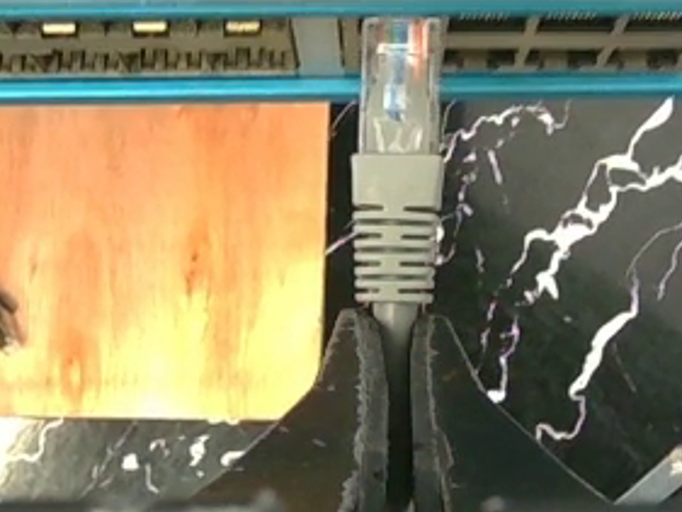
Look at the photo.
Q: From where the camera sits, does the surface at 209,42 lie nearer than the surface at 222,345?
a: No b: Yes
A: b
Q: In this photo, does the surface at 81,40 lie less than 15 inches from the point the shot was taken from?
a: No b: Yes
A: b
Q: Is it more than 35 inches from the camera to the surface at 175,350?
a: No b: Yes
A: a
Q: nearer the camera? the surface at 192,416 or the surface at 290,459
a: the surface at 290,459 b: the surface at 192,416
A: a
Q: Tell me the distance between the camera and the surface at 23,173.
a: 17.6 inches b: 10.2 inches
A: a
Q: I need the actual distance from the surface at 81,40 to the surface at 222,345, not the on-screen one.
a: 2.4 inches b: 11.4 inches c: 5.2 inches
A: b
